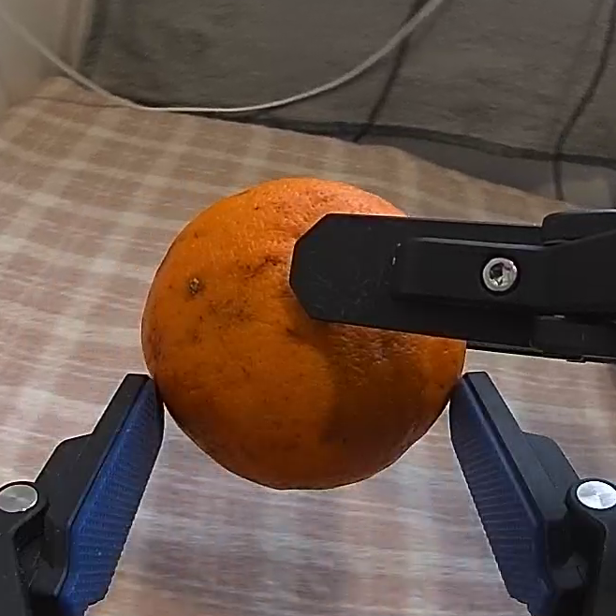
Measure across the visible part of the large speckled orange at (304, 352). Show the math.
Actual size ~ 6.5 cm
Opposite edges: (230, 197), (364, 478)
Size in the image = sqrt((364 - 230)**2 + (478 - 197)**2) = 311 px
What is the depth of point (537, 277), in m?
0.071
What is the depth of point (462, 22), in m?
0.357
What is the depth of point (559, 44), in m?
0.359
